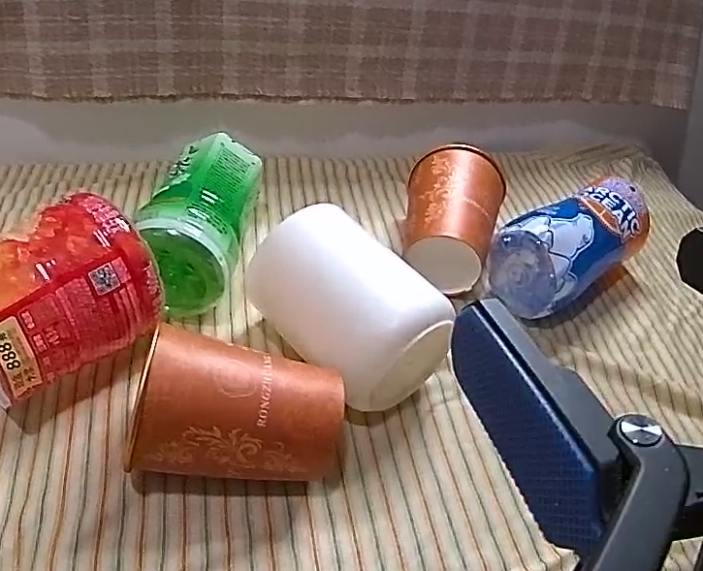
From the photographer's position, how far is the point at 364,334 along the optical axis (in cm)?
27.8

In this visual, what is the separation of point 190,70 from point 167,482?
11.68 inches

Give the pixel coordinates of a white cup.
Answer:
(353,303)

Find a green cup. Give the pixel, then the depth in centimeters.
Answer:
(203, 221), 31.6 centimeters

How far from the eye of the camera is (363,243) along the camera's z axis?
30.8cm

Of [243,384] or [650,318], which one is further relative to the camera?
[650,318]

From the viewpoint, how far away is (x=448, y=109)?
50.3 centimetres

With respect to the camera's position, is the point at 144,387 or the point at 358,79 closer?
the point at 144,387

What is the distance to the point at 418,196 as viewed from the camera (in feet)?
1.30

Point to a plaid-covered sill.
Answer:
(198, 3)

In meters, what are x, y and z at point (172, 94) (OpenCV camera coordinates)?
(-0.134, -0.143, 0.416)

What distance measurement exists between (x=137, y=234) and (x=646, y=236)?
1.164 feet

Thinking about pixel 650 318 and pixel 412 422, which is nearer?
pixel 412 422

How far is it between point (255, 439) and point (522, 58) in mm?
400

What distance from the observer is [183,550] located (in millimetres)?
238

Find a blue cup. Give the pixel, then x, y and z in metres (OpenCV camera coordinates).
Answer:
[576,245], at (0.142, -0.017, 0.358)

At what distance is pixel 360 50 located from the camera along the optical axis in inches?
17.21

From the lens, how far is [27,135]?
410 mm

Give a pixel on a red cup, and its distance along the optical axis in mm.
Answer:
[57, 294], 244 mm

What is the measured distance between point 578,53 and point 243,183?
341 mm

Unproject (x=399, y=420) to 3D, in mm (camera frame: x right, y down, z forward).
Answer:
(28, 73, 317)

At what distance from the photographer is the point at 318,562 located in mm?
248
